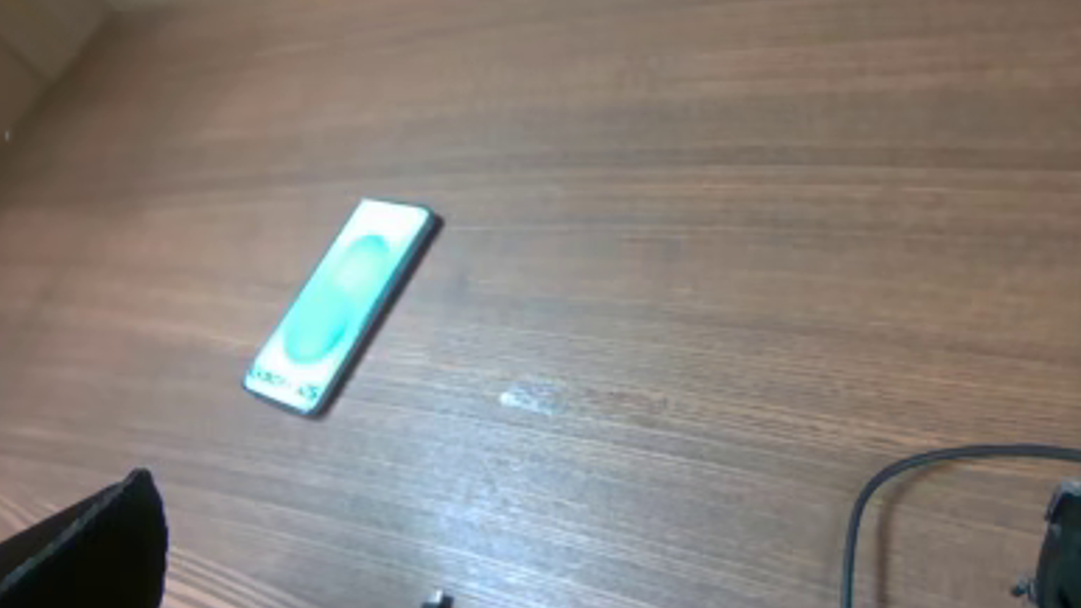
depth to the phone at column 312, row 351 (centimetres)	54.1
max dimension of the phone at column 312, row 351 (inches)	5.5
